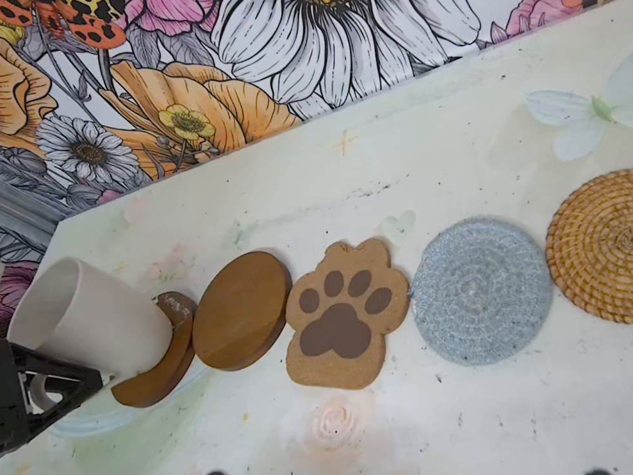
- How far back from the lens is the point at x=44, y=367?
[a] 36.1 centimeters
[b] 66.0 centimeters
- a
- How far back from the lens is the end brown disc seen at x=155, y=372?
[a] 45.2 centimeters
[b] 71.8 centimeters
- a
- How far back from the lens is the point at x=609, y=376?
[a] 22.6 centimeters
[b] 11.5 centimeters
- a
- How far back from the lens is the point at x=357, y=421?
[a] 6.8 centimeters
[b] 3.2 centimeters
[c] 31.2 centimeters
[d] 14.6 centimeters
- c
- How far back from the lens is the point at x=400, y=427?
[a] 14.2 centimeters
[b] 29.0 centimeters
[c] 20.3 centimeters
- b
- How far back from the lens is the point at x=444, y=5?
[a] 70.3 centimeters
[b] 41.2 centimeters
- b
